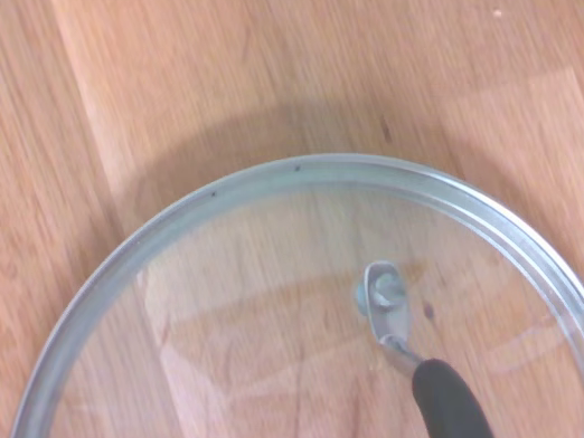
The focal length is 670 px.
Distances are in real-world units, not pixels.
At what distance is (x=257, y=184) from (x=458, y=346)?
77 mm

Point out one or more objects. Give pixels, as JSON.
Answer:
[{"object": "black loop handle", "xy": [454, 420]}]

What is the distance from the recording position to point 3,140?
170 millimetres

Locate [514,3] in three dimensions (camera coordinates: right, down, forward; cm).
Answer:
(7.3, -7.1, 22.2)

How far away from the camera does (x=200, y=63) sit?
0.617 feet

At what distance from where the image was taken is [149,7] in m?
0.186

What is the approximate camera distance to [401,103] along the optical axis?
20.5 centimetres

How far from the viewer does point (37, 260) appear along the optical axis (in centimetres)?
16.9

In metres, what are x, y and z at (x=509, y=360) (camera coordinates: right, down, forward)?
(0.065, 0.042, 0.202)

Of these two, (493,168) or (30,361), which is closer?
(30,361)

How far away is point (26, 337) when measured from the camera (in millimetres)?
166

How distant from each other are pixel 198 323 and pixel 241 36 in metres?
0.082

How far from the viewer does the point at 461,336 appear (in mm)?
200

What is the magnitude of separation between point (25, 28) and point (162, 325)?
8.5 cm

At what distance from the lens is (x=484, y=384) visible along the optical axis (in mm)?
199

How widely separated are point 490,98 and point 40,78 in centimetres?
13.4
